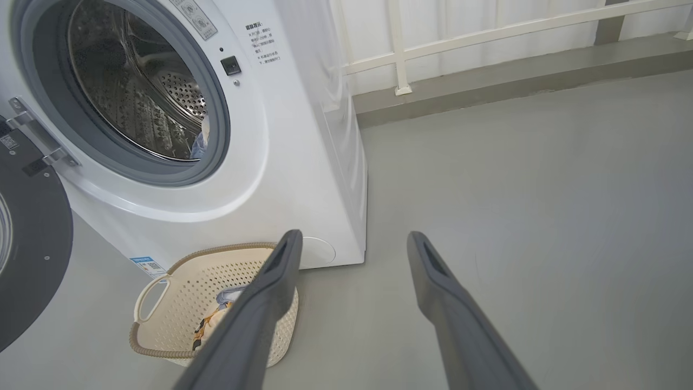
The surface at (x=515, y=243) — depth (millimetres)?
Answer:
545
The white railing @ (x=400, y=49) is it farther from camera than the surface at (x=266, y=75)? True or false?
Answer:
True
depth check: the surface at (x=128, y=168) beyond the surface at (x=499, y=157)? True or false?
Answer:
False
Compute the depth of the surface at (x=514, y=36) in camera coordinates. Report lengths in millimetres.
Answer:
1051
Find the distance between the surface at (x=401, y=212) and the camera. Report lengths in millimetres.
Answer:
709
